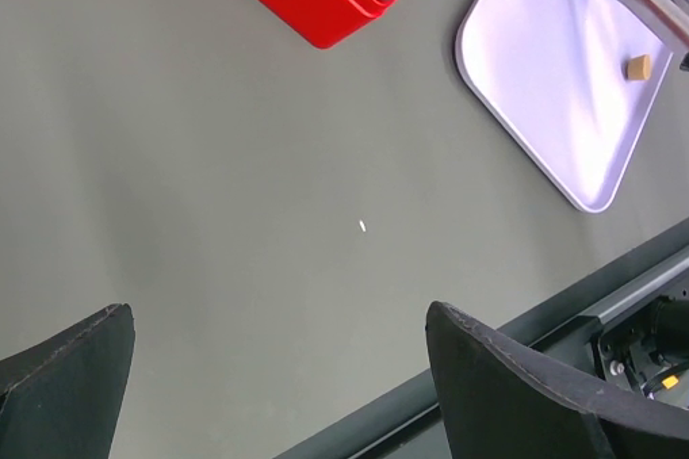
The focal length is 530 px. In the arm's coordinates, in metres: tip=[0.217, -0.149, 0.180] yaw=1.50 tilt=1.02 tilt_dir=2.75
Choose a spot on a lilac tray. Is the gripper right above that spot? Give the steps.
Lilac tray: pixel (546, 45)
Where the gripper would land: (146, 302)
Offset right in the picture: about 0.337 m
Offset up in the picture: about 0.218 m
Picture right, in the arm's axes = (cos(yaw), sin(yaw)) = (cos(1.50), sin(1.50)) = (0.071, 0.997)
Picture up, in the arm's axes = (-sin(yaw), cos(yaw)) = (-0.997, 0.071)
Move = offset right * picture right + offset up * picture up = 0.337 * (0.071, 0.997) + 0.218 * (-0.997, 0.071) = (-0.193, 0.351) m
Target = tip + move = (0.217, -0.149) + (-0.193, 0.351) = (0.024, 0.202) m
Length of the move = sqrt((-0.193)^2 + 0.351^2) = 0.401 m
Lined up (within 0.02 m)? 0.401 >= 0.02, so no
